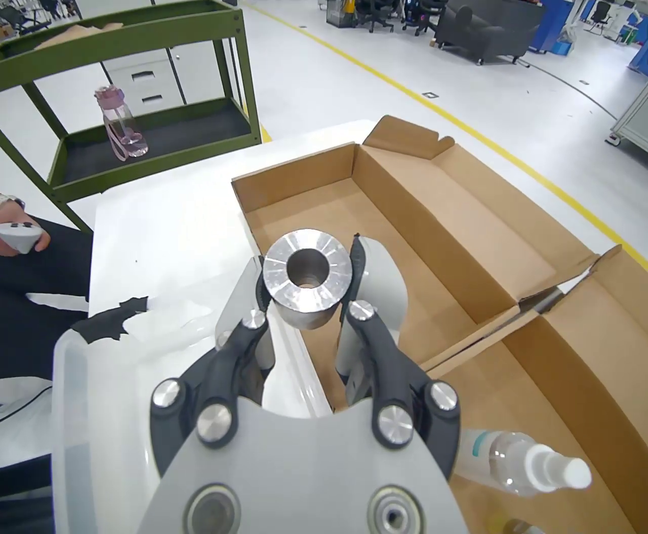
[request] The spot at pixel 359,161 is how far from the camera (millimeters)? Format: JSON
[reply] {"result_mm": 398}
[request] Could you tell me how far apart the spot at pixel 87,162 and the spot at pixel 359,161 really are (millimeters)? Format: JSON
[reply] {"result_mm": 942}
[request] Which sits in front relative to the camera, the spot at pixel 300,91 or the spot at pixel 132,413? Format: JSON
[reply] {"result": "spot at pixel 132,413"}
